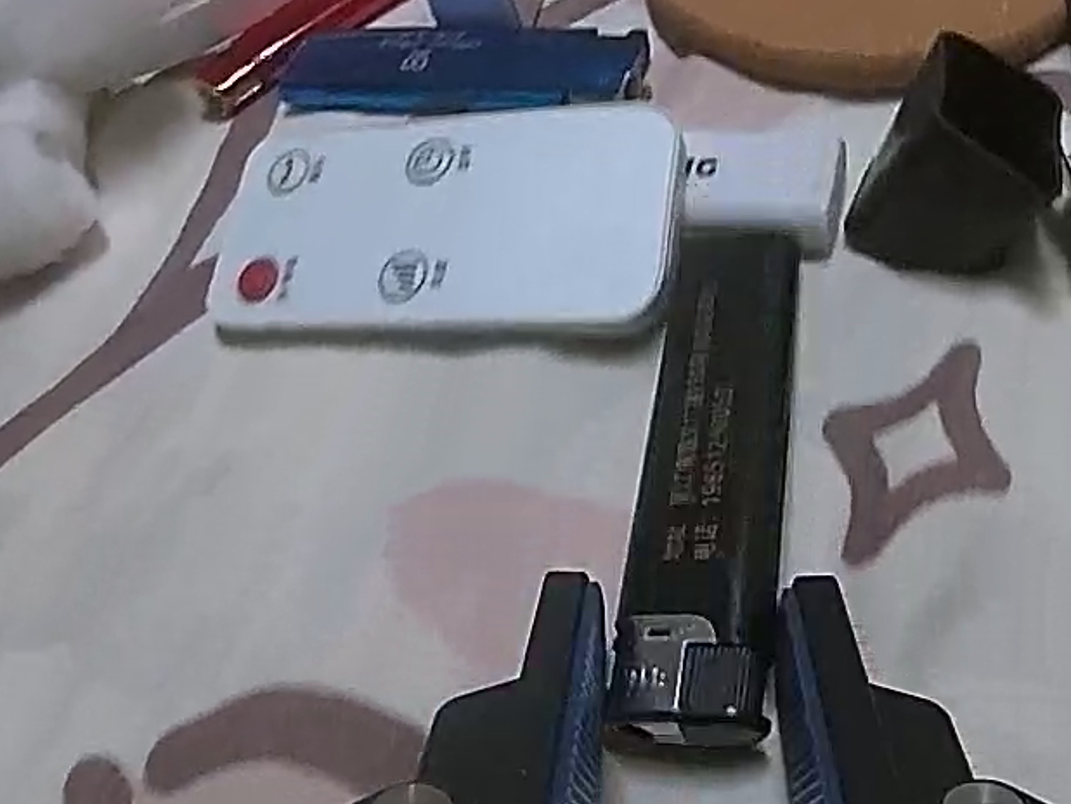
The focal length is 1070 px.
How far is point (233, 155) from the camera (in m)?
0.211
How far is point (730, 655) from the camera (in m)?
0.120
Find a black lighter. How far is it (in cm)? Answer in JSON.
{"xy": [713, 460], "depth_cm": 13.8}
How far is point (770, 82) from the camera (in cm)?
19.4
